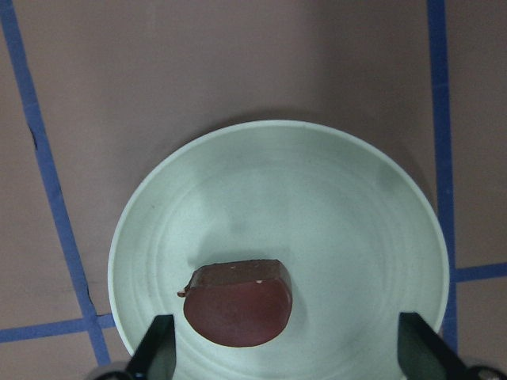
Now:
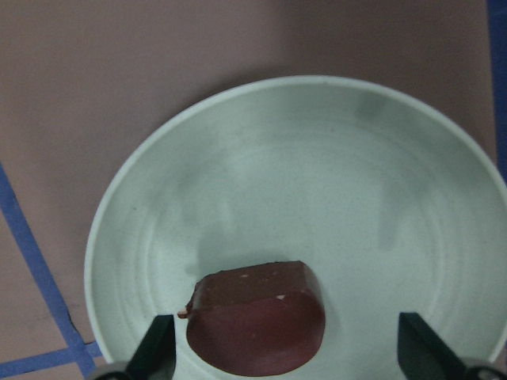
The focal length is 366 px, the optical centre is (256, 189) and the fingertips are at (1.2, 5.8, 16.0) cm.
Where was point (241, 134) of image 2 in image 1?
[240, 158]
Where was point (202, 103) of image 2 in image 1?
[214, 132]
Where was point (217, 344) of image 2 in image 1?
[207, 316]
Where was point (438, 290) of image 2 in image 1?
[386, 296]
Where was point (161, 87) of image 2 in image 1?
[184, 117]
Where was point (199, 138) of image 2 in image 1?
[208, 158]
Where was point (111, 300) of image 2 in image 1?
[125, 278]
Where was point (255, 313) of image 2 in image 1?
[238, 292]
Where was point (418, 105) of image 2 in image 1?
[371, 148]
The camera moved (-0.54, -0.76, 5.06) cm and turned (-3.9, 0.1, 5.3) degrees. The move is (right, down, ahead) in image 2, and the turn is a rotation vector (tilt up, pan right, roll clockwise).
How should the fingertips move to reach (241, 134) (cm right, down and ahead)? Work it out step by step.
Same point in image 1: (240, 158)
Lens distortion: small
With the camera's turn undone = (240, 158) rotated by (3.9, -0.1, -5.3) degrees = (235, 134)
Shift in x = 235 - 241 = -6 px, too small to triangulate
Estimated depth: about 16.4 cm
Right of the camera = (x - centre x) * depth / focal length = (241 - 256) * 16.4 / 366 = -0.7 cm
Down from the camera = (y - centre y) * depth / focal length = (134 - 189) * 16.4 / 366 = -2.5 cm
From the fingertips = (right, down, depth) - fingertips = (-0.7, -2.5, 16.4) - (1.2, 5.8, 16.0) = (-1.9, -8.3, 0.4) cm
Between the fingers? no
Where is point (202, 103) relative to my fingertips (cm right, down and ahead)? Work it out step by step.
Same point in image 1: (214, 132)
Lens distortion: small
With the camera's turn undone = (214, 132) rotated by (3.9, -0.1, -5.3) degrees = (207, 110)
Shift in y = 110 - 103 = 7 px, too small to triangulate
Estimated depth: about 14.1 cm
Right of the camera = (x - centre x) * depth / focal length = (202 - 256) * 14.1 / 366 = -2.1 cm
Down from the camera = (y - centre y) * depth / focal length = (103 - 189) * 14.1 / 366 = -3.3 cm
From the fingertips = (right, down, depth) - fingertips = (-2.1, -3.3, 14.1) - (1.2, 5.8, 16.0) = (-3.3, -9.1, -1.9) cm
Between the fingers? no
